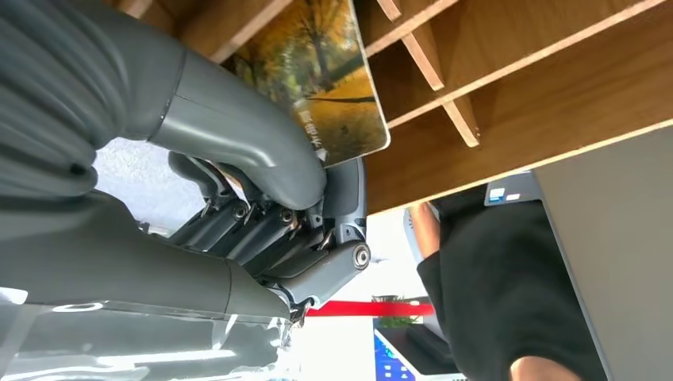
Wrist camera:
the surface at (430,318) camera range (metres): 1.238
